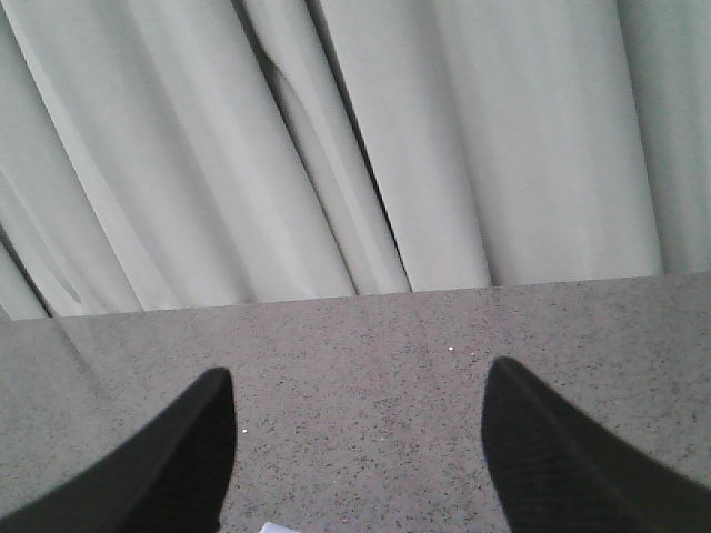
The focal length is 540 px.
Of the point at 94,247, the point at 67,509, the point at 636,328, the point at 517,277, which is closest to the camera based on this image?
the point at 67,509

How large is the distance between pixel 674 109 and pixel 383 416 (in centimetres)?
37.4

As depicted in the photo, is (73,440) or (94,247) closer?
(73,440)

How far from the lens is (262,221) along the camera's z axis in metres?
0.69

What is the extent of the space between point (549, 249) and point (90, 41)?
567mm

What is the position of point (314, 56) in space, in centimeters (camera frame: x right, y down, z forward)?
(-4.5, -20.3, 55.6)

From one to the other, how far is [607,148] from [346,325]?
32.7 centimetres

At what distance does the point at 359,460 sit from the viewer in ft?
1.44

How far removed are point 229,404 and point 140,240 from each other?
69.6cm

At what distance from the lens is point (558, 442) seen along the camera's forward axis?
8.0 centimetres

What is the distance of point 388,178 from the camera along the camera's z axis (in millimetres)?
583

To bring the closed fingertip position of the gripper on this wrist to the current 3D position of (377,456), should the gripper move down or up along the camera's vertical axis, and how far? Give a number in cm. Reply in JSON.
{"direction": "down", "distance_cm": 12.9}

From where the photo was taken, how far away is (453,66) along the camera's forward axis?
1.776 feet

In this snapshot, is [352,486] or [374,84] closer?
[352,486]

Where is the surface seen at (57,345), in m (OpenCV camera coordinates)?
(-0.459, 0.138, 0.833)

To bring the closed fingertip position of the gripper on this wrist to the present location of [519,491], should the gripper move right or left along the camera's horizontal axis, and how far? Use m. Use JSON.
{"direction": "right", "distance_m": 0.027}

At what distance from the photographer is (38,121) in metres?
0.72

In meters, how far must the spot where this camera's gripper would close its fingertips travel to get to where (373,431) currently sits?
0.36

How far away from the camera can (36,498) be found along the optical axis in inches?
20.60

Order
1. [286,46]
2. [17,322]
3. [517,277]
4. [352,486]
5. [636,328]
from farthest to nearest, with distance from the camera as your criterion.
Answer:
[17,322] → [517,277] → [286,46] → [636,328] → [352,486]

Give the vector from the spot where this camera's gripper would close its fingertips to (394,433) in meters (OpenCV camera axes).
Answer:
(0.029, 0.117, 0.337)

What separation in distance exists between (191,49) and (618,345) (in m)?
0.52

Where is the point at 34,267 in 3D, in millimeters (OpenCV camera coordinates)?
(-522, 19, 882)

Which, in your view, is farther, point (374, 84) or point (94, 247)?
point (94, 247)

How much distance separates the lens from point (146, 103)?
2.185 feet

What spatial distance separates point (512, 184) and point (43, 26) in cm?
55.5

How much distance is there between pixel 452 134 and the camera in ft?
1.83
